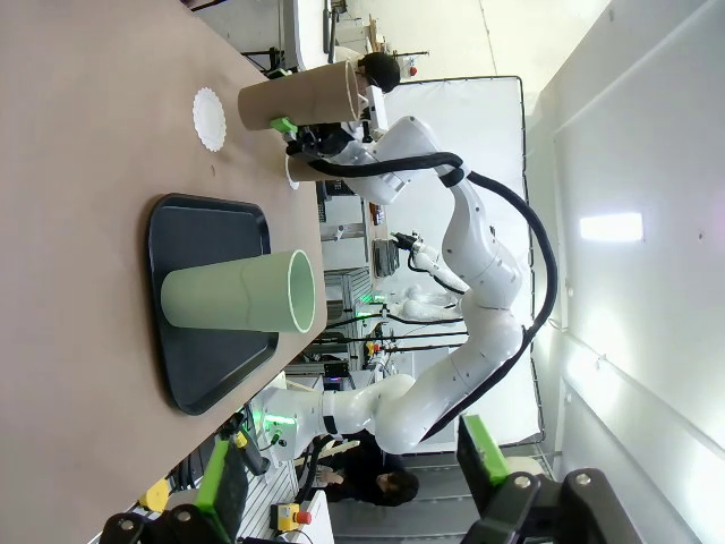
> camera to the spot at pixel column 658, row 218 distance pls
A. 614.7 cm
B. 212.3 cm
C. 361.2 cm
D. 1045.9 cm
B.
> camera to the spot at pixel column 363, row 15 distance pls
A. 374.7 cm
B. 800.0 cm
A.
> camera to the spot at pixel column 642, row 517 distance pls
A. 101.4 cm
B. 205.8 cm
B.
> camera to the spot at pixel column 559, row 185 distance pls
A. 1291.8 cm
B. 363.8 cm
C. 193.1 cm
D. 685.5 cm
B.
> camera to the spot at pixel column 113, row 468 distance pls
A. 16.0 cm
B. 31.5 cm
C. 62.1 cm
B.
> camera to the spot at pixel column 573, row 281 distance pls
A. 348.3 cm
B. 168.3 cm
A.
